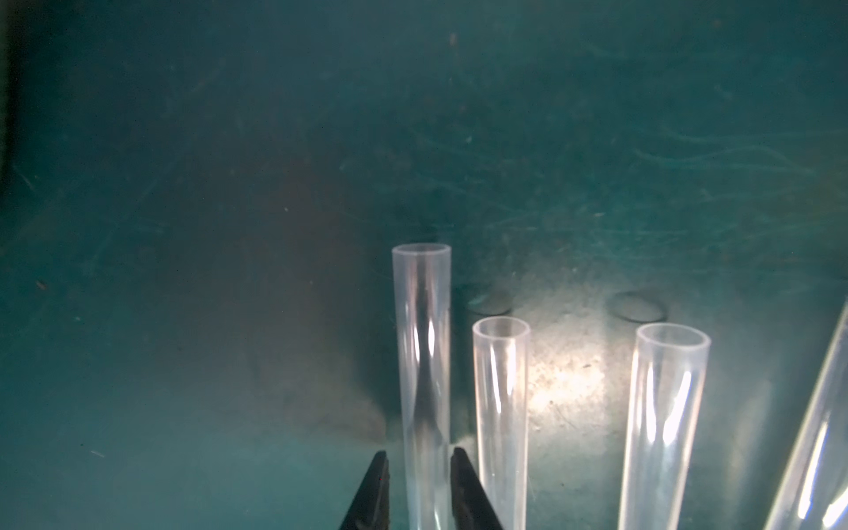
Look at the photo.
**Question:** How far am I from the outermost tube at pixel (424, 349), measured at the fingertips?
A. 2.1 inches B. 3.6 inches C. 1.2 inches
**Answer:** C.

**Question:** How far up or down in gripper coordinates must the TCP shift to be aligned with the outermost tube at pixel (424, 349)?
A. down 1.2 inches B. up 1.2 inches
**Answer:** B.

